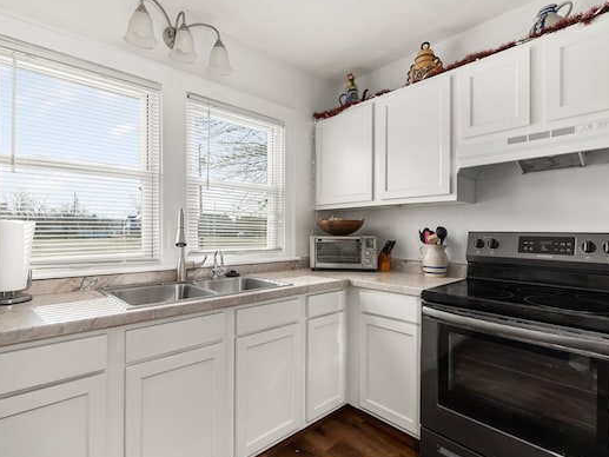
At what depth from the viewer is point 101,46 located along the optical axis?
179 cm

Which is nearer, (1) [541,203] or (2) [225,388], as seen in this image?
(2) [225,388]

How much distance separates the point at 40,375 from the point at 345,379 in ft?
5.58

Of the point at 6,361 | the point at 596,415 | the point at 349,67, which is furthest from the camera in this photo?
the point at 349,67

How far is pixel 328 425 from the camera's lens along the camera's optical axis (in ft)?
6.81

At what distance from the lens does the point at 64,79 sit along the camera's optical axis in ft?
5.59

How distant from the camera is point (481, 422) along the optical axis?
1.47 metres

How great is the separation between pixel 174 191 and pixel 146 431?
1.30 m

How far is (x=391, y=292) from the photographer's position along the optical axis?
1.98 metres

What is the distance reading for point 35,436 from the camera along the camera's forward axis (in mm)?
1078

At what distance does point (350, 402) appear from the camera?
2212mm

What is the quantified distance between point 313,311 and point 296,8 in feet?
6.09

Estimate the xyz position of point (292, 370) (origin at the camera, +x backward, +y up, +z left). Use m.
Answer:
(-1.88, -0.81, 0.07)

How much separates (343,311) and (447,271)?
764 millimetres

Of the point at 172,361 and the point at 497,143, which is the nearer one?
the point at 172,361

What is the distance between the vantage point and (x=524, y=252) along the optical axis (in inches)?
73.6

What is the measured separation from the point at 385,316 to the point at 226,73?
5.72 ft

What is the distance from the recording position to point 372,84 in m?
2.91

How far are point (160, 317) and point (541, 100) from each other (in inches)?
81.9

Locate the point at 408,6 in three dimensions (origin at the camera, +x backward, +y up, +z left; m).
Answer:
(-2.09, 1.35, -0.63)

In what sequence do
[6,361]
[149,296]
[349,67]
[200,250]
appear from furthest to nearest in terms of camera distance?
[349,67]
[200,250]
[149,296]
[6,361]

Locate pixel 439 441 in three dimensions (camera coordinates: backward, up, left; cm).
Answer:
(-160, -102, -64)

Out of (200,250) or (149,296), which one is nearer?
(149,296)
